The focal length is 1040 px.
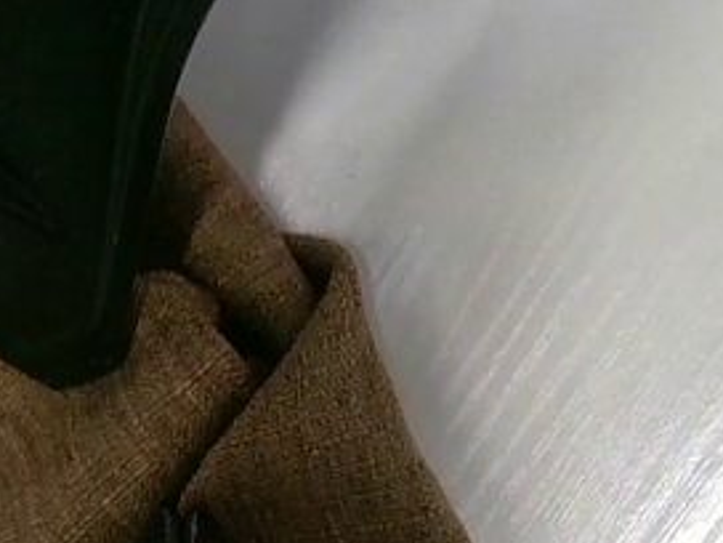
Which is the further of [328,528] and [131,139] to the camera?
[328,528]

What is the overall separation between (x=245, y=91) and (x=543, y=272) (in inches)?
2.07

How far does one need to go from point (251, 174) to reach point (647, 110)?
0.057m

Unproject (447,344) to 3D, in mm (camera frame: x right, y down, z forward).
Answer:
(13, 11, 161)

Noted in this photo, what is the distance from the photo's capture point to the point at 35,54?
4.20 inches

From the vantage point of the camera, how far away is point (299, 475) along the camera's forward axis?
0.144m

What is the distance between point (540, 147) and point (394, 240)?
0.024 meters

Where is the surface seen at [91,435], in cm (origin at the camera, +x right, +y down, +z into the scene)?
(-3.9, 2.4, 14.8)

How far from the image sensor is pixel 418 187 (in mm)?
161

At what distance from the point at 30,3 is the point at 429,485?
0.279 ft

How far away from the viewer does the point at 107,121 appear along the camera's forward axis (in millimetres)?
115

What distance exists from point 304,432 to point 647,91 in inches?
2.66

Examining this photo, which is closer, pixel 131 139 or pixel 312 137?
pixel 131 139

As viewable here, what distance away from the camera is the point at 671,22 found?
0.516ft

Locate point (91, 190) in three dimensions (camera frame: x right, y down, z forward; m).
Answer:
(-0.032, -0.010, 0.122)

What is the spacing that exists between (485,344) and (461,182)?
0.95 inches

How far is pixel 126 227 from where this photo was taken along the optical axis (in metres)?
0.127

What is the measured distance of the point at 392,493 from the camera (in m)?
0.147

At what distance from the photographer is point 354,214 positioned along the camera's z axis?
0.534 ft

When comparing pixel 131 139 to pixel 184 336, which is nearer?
pixel 131 139

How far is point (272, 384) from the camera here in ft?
0.478

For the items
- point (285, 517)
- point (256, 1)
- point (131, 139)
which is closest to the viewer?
point (131, 139)

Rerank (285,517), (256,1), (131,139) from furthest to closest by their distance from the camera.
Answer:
(256,1) > (285,517) > (131,139)
